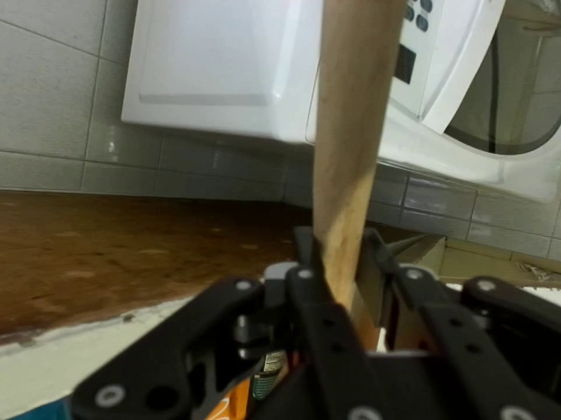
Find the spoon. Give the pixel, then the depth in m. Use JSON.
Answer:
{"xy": [354, 116], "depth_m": 0.126}

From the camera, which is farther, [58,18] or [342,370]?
[58,18]

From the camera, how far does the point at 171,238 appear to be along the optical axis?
0.291 metres

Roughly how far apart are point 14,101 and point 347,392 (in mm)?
403

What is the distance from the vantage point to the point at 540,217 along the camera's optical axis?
0.644m

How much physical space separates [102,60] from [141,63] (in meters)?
0.060

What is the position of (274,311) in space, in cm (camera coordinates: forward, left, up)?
(12.0, 0.2, -2.8)

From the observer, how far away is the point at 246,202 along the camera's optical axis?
0.678 meters

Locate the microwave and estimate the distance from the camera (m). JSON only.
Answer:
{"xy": [222, 64], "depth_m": 0.315}

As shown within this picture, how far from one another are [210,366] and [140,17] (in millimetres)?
401

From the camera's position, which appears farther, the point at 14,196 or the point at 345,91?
the point at 14,196

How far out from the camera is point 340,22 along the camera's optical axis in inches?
4.47

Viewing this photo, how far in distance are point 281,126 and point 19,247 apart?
0.534 feet

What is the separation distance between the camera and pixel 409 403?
84mm

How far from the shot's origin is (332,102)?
126 mm

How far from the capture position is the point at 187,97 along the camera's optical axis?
345 mm

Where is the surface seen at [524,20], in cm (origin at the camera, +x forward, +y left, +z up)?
(44.9, -24.5, 19.2)

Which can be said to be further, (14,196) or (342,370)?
(14,196)

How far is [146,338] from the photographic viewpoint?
3.79 inches
